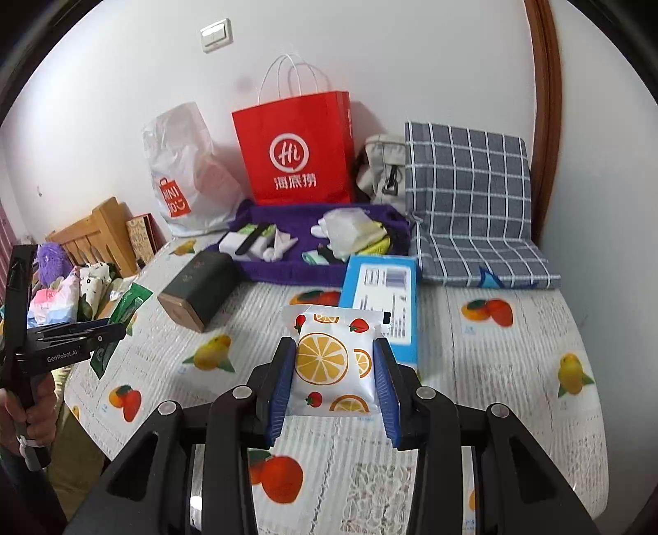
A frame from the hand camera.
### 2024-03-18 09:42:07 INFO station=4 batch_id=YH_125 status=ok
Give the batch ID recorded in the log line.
YH_125

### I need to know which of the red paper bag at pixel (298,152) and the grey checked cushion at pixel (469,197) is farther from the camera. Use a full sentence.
For the red paper bag at pixel (298,152) versus the grey checked cushion at pixel (469,197), the deeper object is the red paper bag.

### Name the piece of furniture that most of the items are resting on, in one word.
Table

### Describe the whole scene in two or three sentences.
A gripper reaches over a table whose cloth is printed with text and fruit, with a small fruit-patterned packet between its jaws. Behind it are shopping bags, a purple container of assorted items, a blue and white box and a checked fabric item against a pale wall. At the left, a hand is near a second black gripper, with a wooden headboard and colourful fabrics beyond.

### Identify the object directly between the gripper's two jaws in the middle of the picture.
White packet with fruit pictures

